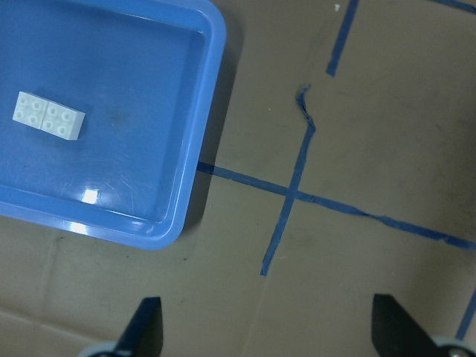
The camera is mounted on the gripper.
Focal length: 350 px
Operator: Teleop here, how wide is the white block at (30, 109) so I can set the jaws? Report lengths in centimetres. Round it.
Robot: 3 cm
